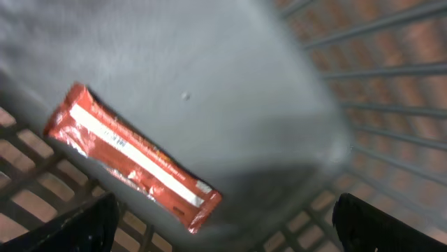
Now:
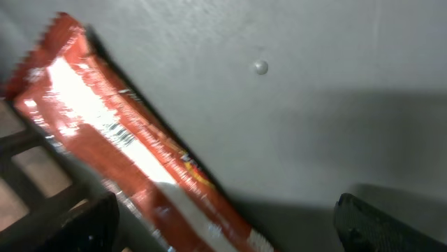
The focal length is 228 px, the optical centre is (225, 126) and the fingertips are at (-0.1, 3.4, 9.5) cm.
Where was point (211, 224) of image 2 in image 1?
[175, 180]
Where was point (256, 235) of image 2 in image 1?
[201, 183]
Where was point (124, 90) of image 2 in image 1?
[116, 118]
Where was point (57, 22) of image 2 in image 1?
[73, 87]
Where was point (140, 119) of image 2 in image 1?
[128, 131]
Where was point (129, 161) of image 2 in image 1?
[125, 155]
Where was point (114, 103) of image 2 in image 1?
[113, 125]
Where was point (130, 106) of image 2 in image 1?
[122, 126]
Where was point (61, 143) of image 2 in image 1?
[85, 152]
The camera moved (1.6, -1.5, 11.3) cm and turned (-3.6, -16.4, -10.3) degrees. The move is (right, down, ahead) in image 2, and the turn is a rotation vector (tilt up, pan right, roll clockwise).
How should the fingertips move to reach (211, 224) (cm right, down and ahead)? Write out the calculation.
Match in image 1: (175, 180)
Lens distortion: small
Corrected for the turn = (175, 180) rotated by (3.6, 16.4, 10.3) degrees = (234, 160)
Disparity in y = 160 - 224 = -64 px
Pixels from centre = 160 - 126 = 34 px
Depth = (focal length * move down - pixels from centre * move ahead) / disparity = (228 * (-1.5) - 34 * 11.3) / (-64) = (-342 - 384.2) / (-64) = -726.2 / (-64) = 11.3 cm
Right of the camera = (x - centre x) * depth / focal length = (211 - 225) * 11.3 / 228 = -0.7 cm
Down from the camera = (y - centre y) * depth / focal length = (224 - 126) * 11.3 / 228 = 4.9 cm
Offset = (right, down, depth) - fingertips = (-0.7, 4.9, 11.3) - (-0.1, 3.4, 9.5) = (-0.6, 1.5, 1.8) cm
If I closed now, would that point be between the fingertips? no
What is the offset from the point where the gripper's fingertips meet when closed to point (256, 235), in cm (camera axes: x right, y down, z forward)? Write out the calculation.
Match in image 1: (201, 183)
Lens distortion: small
Corrected for the turn = (201, 183) rotated by (3.6, 16.4, 10.3) degrees = (258, 169)
Disparity in y = 169 - 235 = -66 px
Pixels from centre = 169 - 126 = 43 px
Depth = (focal length * move down - pixels from centre * move ahead) / disparity = (228 * (-1.5) - 43 * 11.3) / (-66) = (-342 - 485.9) / (-66) = -827.9 / (-66) = 12.5 cm
Right of the camera = (x - centre x) * depth / focal length = (256 - 225) * 12.5 / 228 = 1.7 cm
Down from the camera = (y - centre y) * depth / focal length = (235 - 126) * 12.5 / 228 = 6.0 cm
Offset = (right, down, depth) - fingertips = (1.7, 6.0, 12.5) - (-0.1, 3.4, 9.5) = (1.8, 2.6, 3.0) cm
If I closed now, would that point be between the fingertips? no
